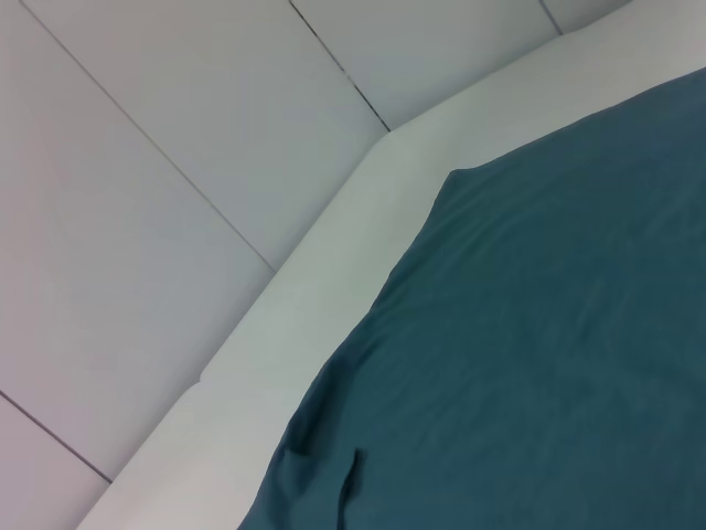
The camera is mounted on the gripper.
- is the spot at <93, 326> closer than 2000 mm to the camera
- yes
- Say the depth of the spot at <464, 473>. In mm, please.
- Depth: 404 mm.
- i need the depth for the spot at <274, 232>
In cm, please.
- 106.9 cm, roughly.
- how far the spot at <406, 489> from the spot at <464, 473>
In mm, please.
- They're about 45 mm apart.
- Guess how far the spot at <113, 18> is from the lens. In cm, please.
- 94.6 cm or so.
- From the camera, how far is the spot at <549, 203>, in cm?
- 58.9 cm or so.
